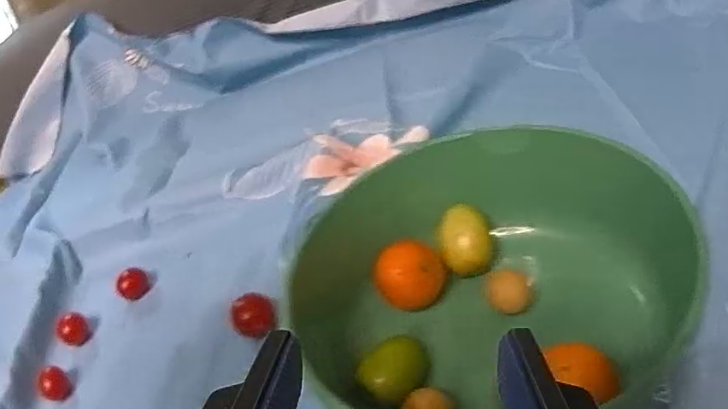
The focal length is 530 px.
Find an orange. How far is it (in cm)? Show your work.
Pixel: (408, 269)
Endpoints: (377, 259), (441, 291)
Apparent span = sqrt((441 - 377)**2 + (291 - 259)**2) = 72 px
True span ~ 4.3 cm
Depth = focal length * true span / apparent span = 530 * 4.3 / 72 = 31.7 cm
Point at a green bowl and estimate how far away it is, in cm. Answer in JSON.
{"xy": [608, 238], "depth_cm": 29.5}
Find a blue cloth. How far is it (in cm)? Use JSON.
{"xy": [707, 26], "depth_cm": 52.2}
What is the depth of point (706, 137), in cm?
38.4
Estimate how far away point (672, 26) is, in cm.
53.9
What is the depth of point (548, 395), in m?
0.09
